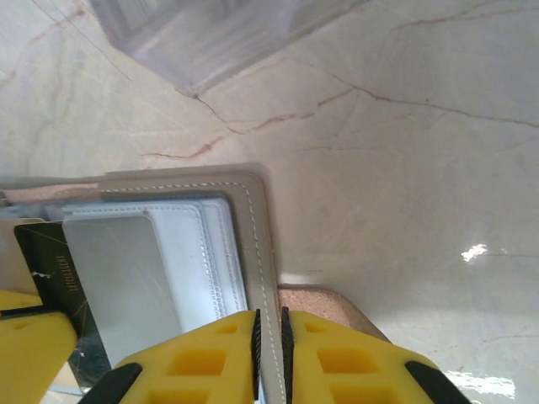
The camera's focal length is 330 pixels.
Q1. what's the side-to-side gap from the fingers to the dark card
Report lengths in centimeters. No need to be exact. Answer in JSON. Count right as positive.
A1. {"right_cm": -8}

Q2. Advance the TCP 2.2 centimetres along its approach direction: would it remain short of the dark card? Answer in JSON.
A2. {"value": true}

